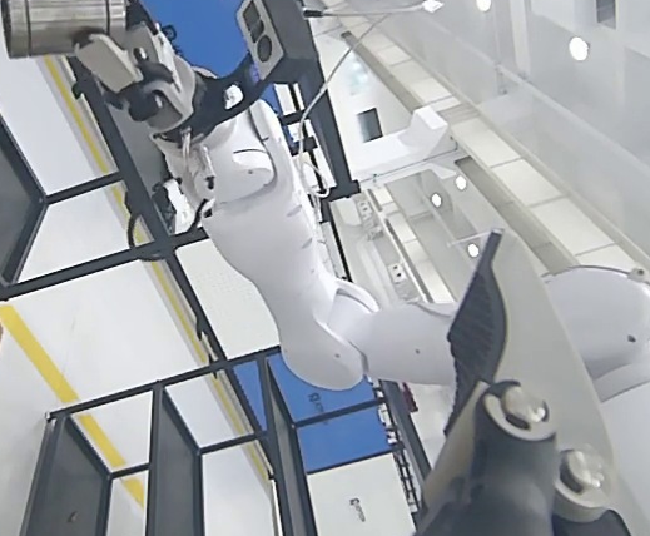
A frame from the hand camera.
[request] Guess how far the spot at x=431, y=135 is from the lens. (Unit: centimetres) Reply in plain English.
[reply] The camera sees the spot at x=431, y=135 at a depth of 625.6 centimetres.
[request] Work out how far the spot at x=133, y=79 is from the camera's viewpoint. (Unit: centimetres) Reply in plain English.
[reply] The depth of the spot at x=133, y=79 is 37.3 centimetres.
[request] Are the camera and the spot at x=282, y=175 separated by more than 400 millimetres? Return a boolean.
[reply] true
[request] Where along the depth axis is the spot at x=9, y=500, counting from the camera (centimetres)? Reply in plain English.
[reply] The spot at x=9, y=500 has a depth from the camera of 156.0 centimetres.
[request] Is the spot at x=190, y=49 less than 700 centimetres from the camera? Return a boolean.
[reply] true
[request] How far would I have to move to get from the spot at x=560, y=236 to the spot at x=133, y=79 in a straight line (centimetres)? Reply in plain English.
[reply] distance from the spot at x=560, y=236 to the spot at x=133, y=79 is roughly 607.6 centimetres
